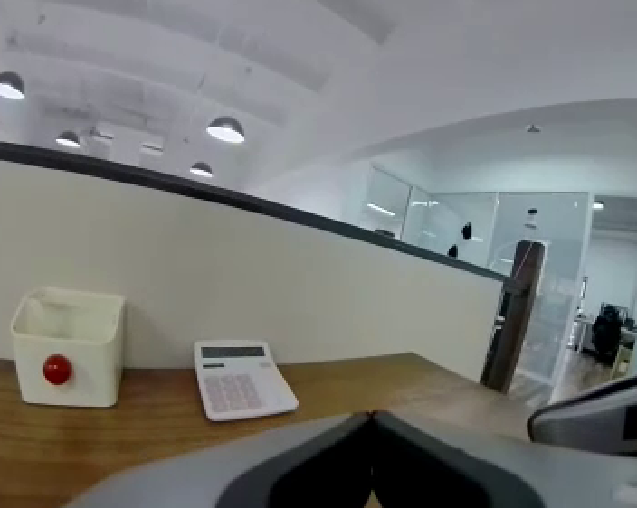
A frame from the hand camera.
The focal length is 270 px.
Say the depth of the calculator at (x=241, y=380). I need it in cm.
35.2 cm.
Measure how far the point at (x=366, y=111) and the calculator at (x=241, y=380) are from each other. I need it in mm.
3229 mm.
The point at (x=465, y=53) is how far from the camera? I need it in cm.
184.7 cm.
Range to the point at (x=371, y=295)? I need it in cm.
56.9 cm.
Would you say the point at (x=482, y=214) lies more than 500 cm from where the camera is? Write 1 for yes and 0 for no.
0
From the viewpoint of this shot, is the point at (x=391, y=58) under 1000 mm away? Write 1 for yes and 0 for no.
0
